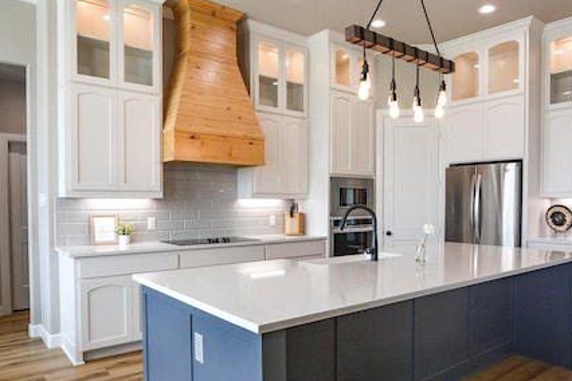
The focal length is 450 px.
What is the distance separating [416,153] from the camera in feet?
16.9

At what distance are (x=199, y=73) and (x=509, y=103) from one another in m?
3.04

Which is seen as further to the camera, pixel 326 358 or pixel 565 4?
pixel 565 4

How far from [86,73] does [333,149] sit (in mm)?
2431

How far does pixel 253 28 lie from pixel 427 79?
6.69 ft

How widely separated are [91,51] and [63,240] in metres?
1.54

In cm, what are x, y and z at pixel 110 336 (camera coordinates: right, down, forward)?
(-134, 112, 351)

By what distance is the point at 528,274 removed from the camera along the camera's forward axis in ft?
11.1

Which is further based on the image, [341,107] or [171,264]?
[341,107]

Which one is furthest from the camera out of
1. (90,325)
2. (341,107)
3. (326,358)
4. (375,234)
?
(341,107)

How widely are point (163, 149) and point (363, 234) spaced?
2.42 m

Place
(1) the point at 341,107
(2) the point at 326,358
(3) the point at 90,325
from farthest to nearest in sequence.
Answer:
(1) the point at 341,107 > (3) the point at 90,325 > (2) the point at 326,358

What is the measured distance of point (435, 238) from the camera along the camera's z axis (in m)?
5.07

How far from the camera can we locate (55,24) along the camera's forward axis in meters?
3.79

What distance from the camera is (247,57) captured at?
466 cm

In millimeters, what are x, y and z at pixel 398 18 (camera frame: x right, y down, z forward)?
(1068, -1632, 4342)

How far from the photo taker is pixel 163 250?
12.1ft

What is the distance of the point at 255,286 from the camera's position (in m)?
2.01

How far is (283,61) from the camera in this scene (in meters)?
4.83

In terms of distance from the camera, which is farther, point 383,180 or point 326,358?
point 383,180

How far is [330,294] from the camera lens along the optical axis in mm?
1837

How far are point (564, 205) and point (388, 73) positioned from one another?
239cm

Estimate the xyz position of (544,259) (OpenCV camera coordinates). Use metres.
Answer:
(1.63, 0.44, 2.78)
